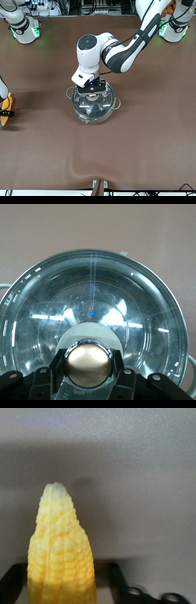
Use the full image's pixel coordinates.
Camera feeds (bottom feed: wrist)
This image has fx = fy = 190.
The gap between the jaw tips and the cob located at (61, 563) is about 6.7 centimetres.
